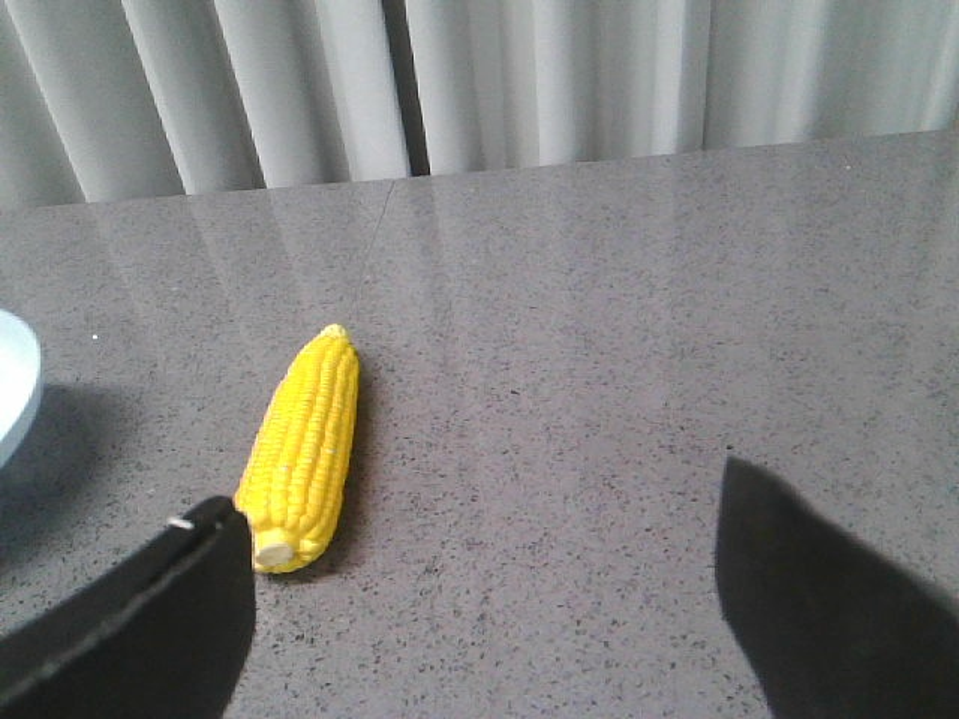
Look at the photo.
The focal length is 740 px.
How far across, left or right, is the cob from the jaws?
(A) right 3.5 in
(B) left 3.5 in
B
Let me know the depth of the plate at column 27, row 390.
(A) 29.7 in
(B) 14.8 in
(C) 7.4 in
(D) 3.7 in
B
Sideways distance, fingertips to the plate?
(A) right 9.1 in
(B) left 9.1 in
B
How far must the jaws travel forward to reach the level of the cob?
(A) 10.9 in
(B) 7.6 in
B
